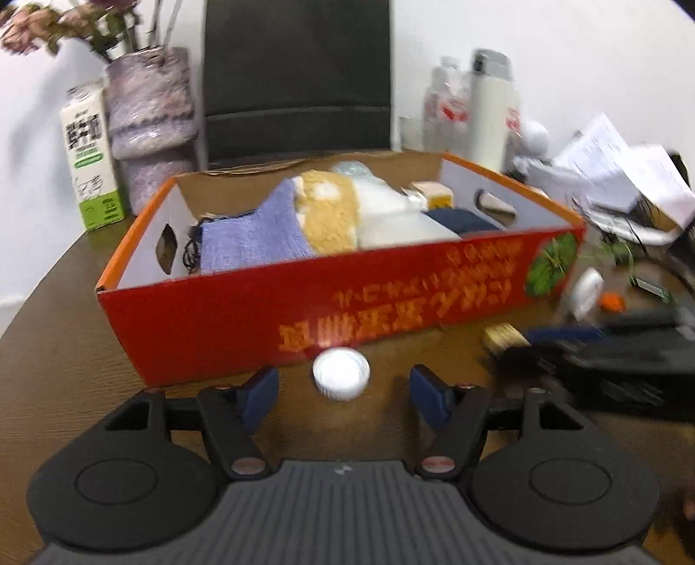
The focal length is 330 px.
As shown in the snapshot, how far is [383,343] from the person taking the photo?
197 mm

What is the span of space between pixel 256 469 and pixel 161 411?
0.134ft

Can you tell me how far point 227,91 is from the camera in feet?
1.119

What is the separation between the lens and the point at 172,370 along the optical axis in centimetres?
15.9

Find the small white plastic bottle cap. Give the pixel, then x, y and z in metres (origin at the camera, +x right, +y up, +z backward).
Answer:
(341, 375), at (-0.002, -0.044, -0.167)

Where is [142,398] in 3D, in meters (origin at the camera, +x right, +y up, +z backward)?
(-0.063, -0.033, -0.083)

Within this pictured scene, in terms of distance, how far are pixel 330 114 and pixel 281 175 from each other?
13.3 cm

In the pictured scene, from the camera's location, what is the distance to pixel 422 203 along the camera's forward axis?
0.342m

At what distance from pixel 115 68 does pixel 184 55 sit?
3.91 inches

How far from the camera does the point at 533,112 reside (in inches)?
20.95

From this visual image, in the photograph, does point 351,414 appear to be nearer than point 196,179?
Yes

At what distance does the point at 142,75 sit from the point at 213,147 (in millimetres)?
149

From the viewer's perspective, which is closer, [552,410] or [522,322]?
[552,410]

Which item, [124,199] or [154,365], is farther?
[124,199]

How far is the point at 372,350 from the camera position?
19.3 cm

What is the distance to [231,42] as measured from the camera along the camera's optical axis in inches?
11.98

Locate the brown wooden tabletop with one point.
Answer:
[65,348]

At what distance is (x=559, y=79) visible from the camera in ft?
1.604

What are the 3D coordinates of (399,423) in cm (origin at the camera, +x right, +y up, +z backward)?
(2.7, -6.6, -15.3)
